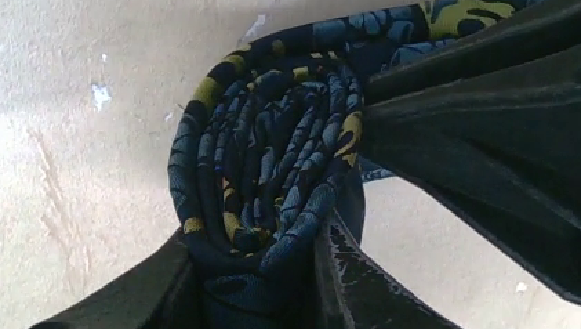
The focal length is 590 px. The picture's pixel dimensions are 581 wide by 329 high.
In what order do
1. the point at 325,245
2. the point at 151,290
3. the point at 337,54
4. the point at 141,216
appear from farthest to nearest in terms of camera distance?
the point at 141,216 > the point at 337,54 > the point at 325,245 > the point at 151,290

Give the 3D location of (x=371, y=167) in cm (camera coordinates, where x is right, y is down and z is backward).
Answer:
(2.9, 0.1, -20.7)

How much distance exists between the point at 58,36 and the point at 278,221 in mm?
94

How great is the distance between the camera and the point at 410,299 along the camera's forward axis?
0.291 ft

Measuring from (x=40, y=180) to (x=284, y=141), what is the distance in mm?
89

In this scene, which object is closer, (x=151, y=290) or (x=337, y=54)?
(x=151, y=290)

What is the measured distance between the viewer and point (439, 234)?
0.832 ft

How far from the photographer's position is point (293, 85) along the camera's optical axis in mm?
176

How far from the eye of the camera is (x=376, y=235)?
24.5 centimetres

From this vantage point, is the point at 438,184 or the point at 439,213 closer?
the point at 438,184

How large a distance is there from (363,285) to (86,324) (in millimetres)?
41

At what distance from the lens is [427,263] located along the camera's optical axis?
0.260 m

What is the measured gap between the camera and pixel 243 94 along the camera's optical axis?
0.550ft

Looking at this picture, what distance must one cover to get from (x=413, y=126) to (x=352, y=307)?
78mm

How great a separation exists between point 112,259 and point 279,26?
0.102 meters

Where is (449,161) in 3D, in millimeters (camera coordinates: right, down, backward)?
(42, -1, -156)

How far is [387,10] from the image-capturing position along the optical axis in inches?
7.59

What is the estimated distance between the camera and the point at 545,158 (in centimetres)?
13.8

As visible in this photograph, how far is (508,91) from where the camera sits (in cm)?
12.9

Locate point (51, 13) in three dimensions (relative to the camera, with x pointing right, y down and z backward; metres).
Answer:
(-0.070, -0.044, -0.171)

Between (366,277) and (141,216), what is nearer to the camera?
(366,277)

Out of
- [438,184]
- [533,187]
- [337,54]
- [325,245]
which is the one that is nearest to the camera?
[325,245]
